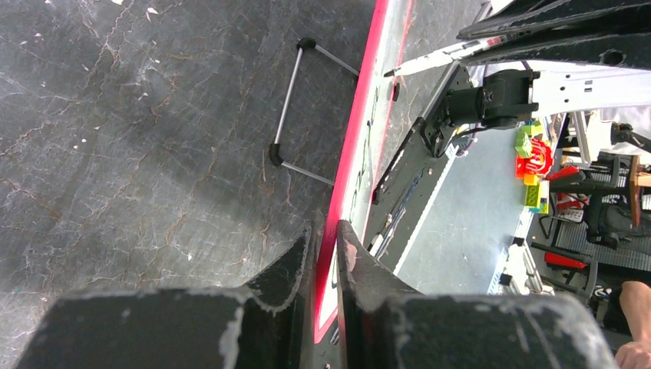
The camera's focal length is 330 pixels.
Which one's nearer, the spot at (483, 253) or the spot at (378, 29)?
I'd say the spot at (378, 29).
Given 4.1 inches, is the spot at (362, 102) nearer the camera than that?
No
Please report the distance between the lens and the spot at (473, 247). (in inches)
Roughly 28.2 inches from the viewpoint.
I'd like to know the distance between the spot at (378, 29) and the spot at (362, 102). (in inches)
Roughly 1.5 inches in a straight line.
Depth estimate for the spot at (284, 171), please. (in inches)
It's 15.1 inches away.
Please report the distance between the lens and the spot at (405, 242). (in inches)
Approximately 21.5 inches.
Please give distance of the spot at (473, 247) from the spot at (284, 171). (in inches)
Best guess: 20.2 inches.
